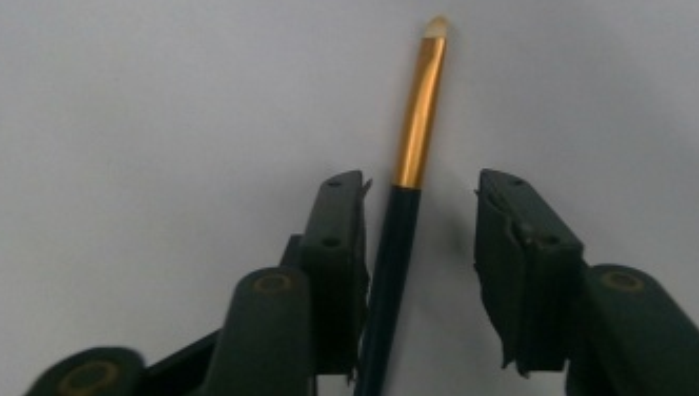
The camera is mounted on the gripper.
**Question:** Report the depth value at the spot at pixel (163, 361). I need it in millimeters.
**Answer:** 63 mm

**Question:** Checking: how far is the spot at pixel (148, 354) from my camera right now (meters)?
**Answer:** 0.125 m

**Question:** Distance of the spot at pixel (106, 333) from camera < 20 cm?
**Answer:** yes

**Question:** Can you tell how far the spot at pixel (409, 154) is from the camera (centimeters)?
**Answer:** 11.0 cm

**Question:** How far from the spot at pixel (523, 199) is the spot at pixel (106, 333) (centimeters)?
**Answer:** 11.0 cm

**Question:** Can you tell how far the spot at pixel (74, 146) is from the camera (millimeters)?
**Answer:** 119 mm

